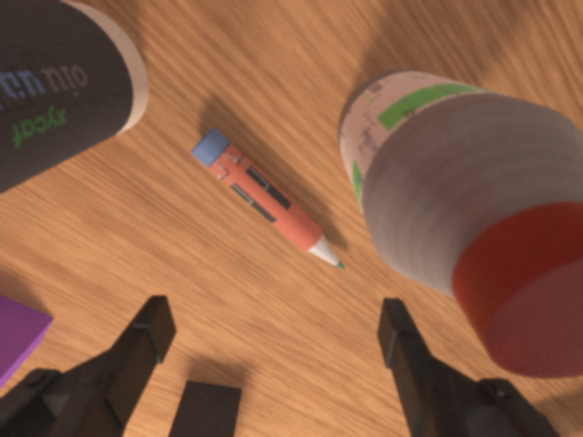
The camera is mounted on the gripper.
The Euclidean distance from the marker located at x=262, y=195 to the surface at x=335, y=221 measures 5.1 cm.
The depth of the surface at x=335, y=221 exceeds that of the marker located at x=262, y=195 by 2.6 cm.
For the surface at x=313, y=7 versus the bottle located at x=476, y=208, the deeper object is the surface at x=313, y=7.
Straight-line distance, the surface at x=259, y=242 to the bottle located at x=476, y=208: 14.2 cm.
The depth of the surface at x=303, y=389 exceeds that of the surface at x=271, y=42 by 14.5 cm.
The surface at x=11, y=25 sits 7.8 cm from the camera.
